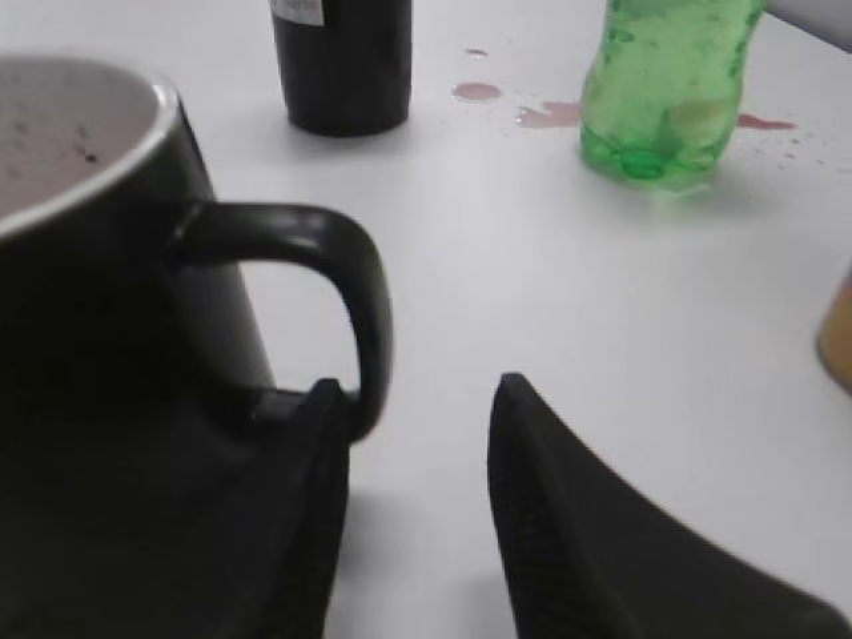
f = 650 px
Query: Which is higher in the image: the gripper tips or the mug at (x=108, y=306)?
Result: The mug at (x=108, y=306).
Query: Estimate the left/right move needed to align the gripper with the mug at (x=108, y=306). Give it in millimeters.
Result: Left by 44 mm.
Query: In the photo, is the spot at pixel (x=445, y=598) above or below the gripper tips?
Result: Below.
